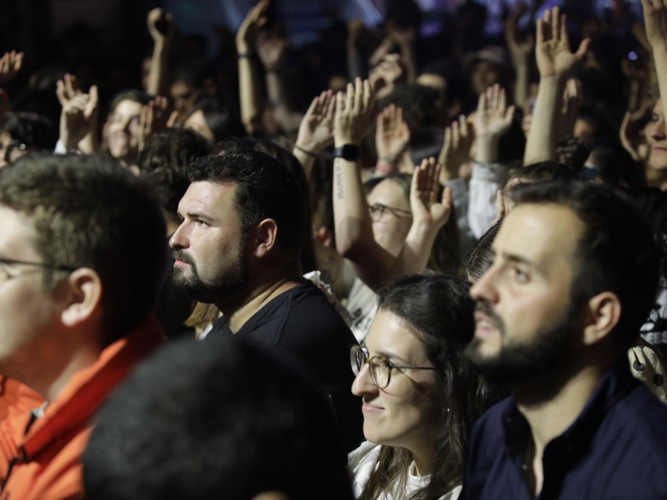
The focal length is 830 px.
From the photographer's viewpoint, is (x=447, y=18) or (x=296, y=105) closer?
(x=296, y=105)

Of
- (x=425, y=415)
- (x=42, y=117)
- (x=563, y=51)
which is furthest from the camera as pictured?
(x=42, y=117)

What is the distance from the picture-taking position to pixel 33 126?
16.0 ft

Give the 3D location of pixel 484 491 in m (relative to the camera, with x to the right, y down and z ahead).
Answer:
(0.32, 0.52, 1.78)

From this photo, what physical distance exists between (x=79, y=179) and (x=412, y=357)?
1.00 m

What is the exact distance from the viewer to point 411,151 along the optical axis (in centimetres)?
508

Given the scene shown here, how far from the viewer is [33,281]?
157 cm

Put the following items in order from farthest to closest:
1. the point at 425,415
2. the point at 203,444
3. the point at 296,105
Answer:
1. the point at 296,105
2. the point at 425,415
3. the point at 203,444

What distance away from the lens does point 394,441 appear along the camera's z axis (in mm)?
2172

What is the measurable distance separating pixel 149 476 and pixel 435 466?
1.18 metres

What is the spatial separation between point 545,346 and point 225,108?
3931 millimetres

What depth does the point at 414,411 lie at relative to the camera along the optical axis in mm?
2155

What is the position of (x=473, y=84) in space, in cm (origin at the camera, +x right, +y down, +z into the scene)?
(132, -155, 782)

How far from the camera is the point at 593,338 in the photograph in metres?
1.61

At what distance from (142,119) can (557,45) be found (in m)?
2.38

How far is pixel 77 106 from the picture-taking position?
495 centimetres

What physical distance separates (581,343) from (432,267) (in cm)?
224

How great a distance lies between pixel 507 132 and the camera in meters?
4.74

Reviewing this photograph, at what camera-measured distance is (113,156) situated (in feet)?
16.5

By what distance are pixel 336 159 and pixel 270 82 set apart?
366cm

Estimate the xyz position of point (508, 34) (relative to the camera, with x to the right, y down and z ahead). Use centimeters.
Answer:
(158, -195, 754)

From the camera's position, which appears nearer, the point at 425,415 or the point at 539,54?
the point at 425,415

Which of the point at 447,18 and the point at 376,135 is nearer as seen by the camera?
the point at 376,135
